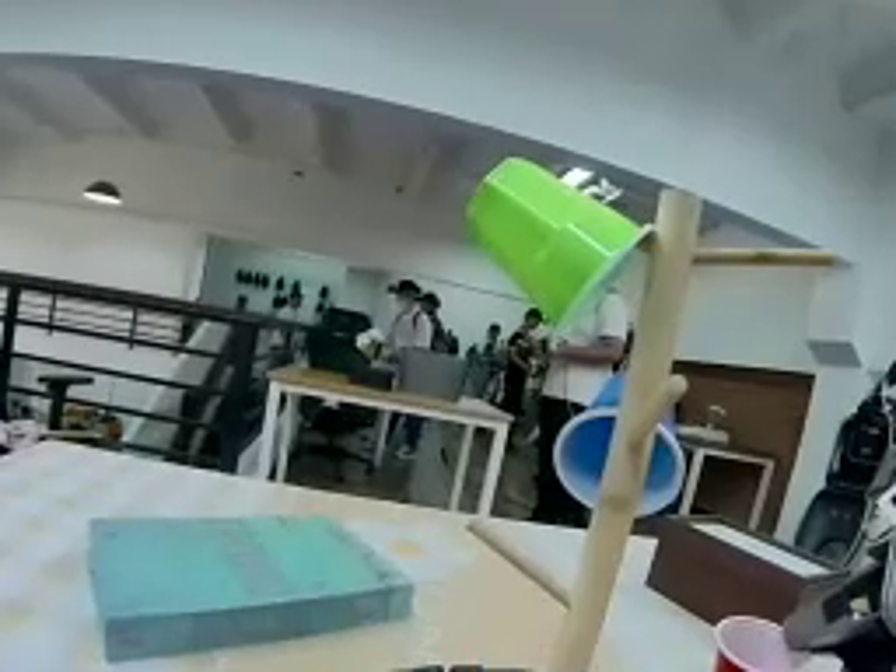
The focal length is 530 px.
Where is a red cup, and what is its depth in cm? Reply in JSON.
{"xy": [757, 666], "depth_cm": 35.3}
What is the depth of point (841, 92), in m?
2.933
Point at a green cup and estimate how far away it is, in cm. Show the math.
Pixel: (554, 236)
Edges: (508, 270), (582, 196)
Size in pixels = sqrt((582 - 508)^2 + (270 - 196)^2) = 105 px
Actual size: about 5.1 cm
Depth = focal length * actual size / size in pixels = 530 * 5.1 / 105 = 25.7 cm
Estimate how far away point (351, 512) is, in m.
0.717
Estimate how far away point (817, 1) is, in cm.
216.9
